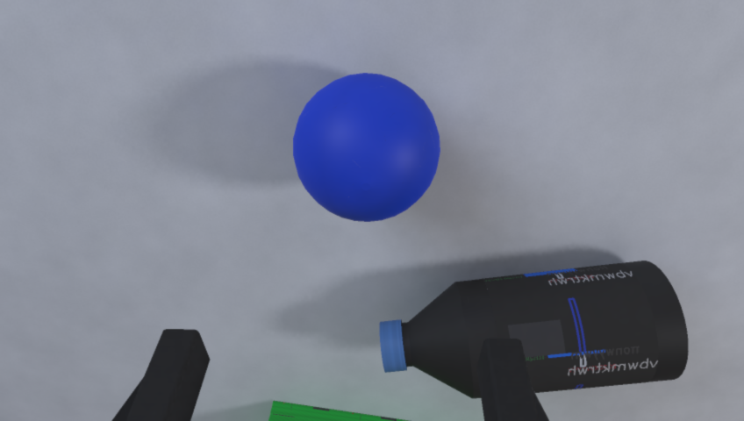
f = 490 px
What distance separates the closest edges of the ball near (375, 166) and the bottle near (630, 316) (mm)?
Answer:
73
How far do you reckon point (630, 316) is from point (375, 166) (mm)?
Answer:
164
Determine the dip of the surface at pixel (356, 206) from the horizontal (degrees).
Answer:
22
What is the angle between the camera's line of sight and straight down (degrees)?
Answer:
34
